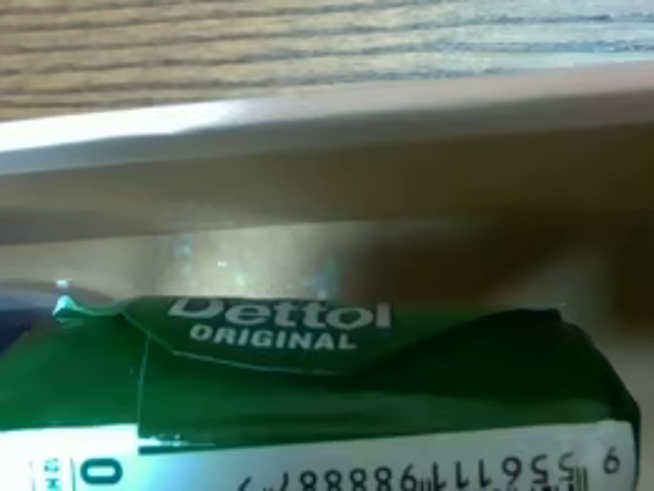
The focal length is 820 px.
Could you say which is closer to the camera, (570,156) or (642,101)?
(642,101)

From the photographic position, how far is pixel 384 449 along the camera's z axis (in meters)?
0.066

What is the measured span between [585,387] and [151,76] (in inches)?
5.20

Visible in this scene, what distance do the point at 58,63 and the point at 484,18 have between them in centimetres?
9.3

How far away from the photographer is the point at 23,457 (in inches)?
2.63

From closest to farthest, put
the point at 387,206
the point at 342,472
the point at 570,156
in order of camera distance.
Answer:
1. the point at 342,472
2. the point at 570,156
3. the point at 387,206

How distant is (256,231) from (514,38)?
0.064m

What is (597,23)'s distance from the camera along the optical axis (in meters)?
0.157

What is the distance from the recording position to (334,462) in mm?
66

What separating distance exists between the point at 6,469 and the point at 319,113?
0.134 feet

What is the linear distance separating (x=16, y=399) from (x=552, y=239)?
0.114m

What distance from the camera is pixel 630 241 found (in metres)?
0.155

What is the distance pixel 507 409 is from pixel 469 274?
0.312 ft

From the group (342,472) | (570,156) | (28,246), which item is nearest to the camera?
(342,472)

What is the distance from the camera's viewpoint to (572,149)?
3.66 inches

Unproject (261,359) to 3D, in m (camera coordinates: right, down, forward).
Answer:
(-0.006, 0.011, 0.075)

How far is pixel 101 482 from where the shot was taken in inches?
2.63

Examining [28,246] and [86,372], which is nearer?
[86,372]

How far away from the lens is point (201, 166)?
0.305 feet

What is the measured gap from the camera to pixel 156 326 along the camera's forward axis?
0.081 m

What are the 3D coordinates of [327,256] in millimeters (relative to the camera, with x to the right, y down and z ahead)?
(0, 2, 167)

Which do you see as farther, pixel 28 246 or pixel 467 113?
pixel 28 246

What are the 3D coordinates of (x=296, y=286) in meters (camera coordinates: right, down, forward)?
(-0.006, 0.009, 0.168)
